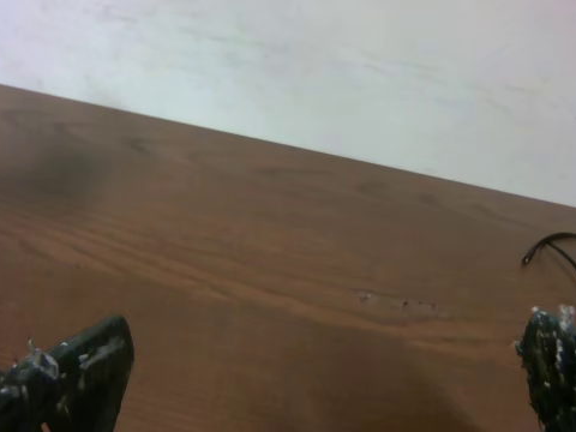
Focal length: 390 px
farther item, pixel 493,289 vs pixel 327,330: pixel 493,289
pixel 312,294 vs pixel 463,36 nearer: pixel 312,294
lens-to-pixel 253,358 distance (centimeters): 28.7
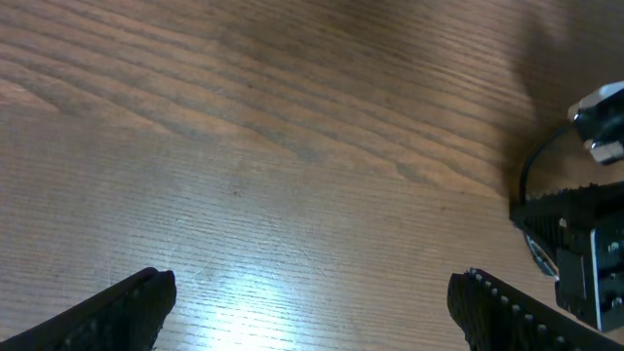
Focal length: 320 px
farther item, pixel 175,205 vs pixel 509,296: pixel 175,205
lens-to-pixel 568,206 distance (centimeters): 20.2
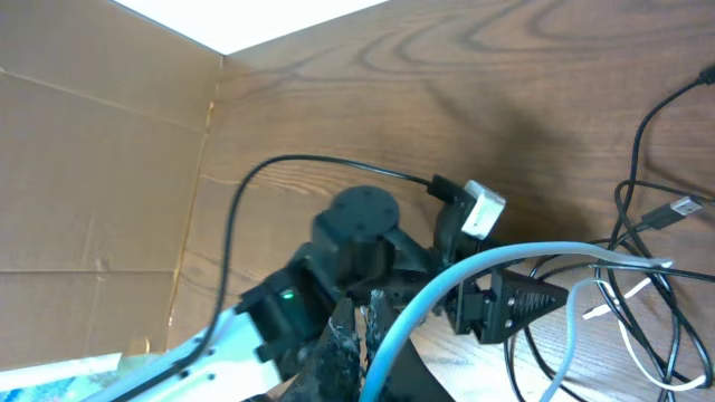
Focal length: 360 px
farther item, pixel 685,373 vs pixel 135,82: pixel 135,82
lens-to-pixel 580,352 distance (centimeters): 36.7
